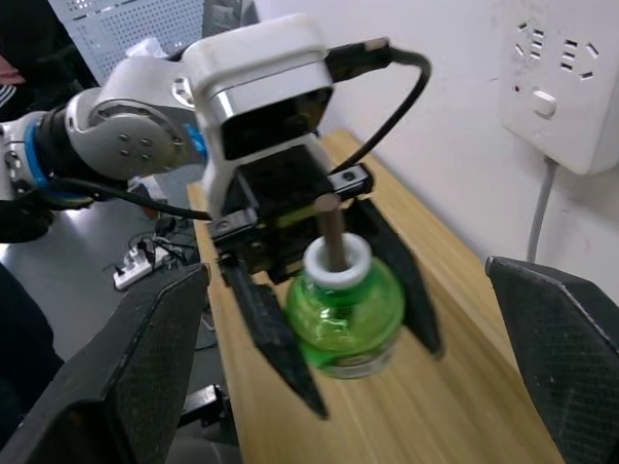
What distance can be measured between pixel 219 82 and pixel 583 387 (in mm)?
126

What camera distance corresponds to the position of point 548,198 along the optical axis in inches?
11.91

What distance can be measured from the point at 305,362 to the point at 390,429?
24.0 centimetres

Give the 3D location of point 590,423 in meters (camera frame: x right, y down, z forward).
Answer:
(0.047, 0.032, 0.065)

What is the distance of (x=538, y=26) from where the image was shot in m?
0.22

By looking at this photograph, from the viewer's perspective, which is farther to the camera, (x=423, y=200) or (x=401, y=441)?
(x=423, y=200)

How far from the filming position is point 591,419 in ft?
0.21

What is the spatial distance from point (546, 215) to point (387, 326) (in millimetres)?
230

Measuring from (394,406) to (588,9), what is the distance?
326mm

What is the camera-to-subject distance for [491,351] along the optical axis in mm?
381

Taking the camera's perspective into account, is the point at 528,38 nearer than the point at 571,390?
No

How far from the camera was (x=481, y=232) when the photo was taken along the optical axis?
419mm

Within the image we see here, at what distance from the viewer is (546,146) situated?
24.8cm

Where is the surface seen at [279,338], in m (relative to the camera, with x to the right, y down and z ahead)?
(-0.012, 0.042, 0.160)

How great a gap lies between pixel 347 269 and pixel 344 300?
12 mm

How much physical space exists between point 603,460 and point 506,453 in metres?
0.31

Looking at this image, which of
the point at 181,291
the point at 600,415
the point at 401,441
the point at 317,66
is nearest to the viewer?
the point at 600,415

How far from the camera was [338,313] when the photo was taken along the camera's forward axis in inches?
6.00

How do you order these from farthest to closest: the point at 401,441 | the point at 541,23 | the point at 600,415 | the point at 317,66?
the point at 401,441
the point at 541,23
the point at 317,66
the point at 600,415

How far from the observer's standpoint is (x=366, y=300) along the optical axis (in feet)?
0.50

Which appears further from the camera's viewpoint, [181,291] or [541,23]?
[541,23]

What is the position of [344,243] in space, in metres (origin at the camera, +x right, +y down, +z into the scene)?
(0.013, 0.004, 0.145)

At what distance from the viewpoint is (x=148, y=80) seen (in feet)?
0.76
